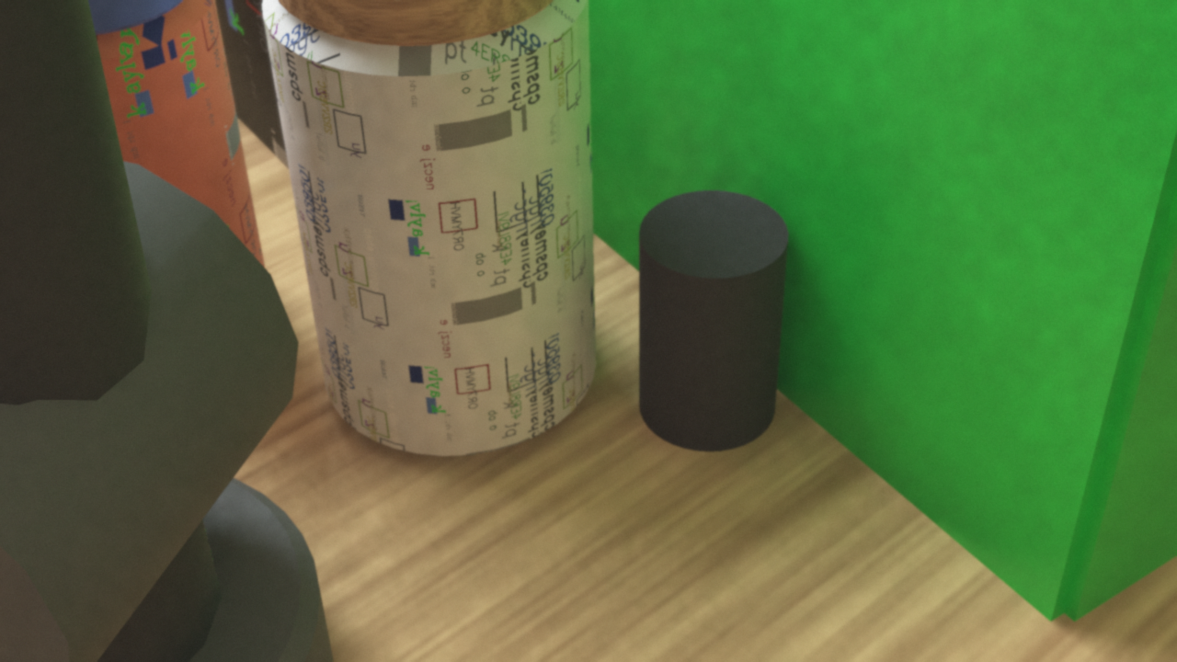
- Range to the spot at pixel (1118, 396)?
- approx. 360 millimeters
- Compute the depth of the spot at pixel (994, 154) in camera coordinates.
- approx. 358 millimeters
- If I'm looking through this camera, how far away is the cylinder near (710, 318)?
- approx. 425 millimeters
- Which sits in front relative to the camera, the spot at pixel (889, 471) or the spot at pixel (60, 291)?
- the spot at pixel (60, 291)
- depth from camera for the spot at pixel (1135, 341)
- approx. 350 millimeters
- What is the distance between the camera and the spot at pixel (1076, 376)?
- approx. 363 millimeters
